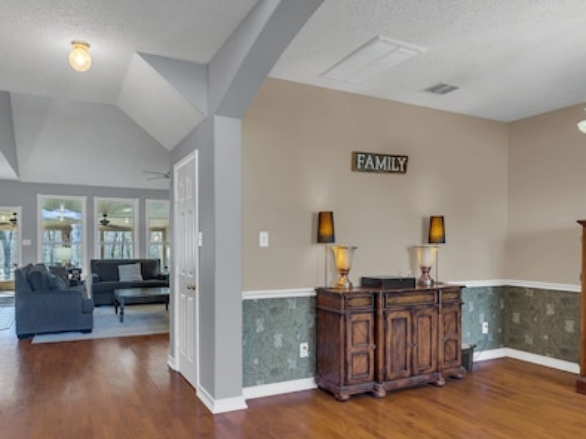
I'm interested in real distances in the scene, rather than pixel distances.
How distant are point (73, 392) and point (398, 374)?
281 centimetres

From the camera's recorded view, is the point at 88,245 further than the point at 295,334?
Yes

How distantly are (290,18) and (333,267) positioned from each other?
2.17 metres

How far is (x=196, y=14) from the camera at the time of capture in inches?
100

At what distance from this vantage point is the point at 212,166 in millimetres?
3060

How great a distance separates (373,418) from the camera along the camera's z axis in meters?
3.01

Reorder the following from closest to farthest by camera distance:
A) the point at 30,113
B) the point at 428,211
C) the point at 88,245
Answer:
the point at 428,211, the point at 30,113, the point at 88,245

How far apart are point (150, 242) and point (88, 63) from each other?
7347 millimetres

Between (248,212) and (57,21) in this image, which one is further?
(248,212)

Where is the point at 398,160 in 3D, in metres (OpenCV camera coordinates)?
(1.00, -0.56, 4.20)

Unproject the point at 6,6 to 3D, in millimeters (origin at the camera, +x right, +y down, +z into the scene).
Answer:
(-1700, -1258, 2293)

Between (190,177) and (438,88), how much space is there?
240 cm

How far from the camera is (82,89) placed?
3614 millimetres

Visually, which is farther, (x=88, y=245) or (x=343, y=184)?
(x=88, y=245)

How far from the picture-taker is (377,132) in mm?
4130

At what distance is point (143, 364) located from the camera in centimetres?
405

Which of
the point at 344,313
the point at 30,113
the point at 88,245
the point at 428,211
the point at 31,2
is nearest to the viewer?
the point at 31,2

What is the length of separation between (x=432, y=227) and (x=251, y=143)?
2.06m

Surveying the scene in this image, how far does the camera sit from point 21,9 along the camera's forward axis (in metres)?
2.33

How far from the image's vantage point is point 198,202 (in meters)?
3.35

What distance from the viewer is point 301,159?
12.0ft

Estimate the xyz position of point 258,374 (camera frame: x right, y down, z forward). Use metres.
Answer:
(-0.30, 1.31, 3.33)

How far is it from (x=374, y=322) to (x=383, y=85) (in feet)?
6.91
